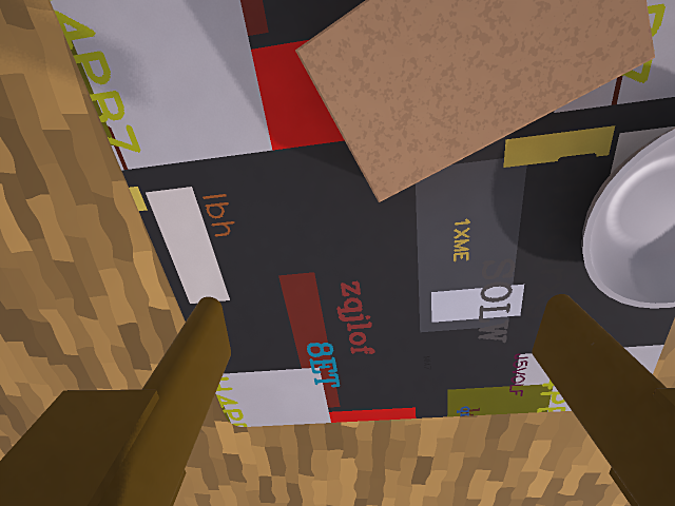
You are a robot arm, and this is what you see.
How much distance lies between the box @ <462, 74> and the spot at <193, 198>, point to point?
Approximately 14 centimeters.
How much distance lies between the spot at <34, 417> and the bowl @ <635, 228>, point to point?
Approximately 42 centimeters.
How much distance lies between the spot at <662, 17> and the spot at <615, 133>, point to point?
Approximately 4 centimeters.
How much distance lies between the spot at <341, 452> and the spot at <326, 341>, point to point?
Approximately 12 centimeters.
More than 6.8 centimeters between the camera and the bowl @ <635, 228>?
yes
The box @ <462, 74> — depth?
That's 12 centimeters.
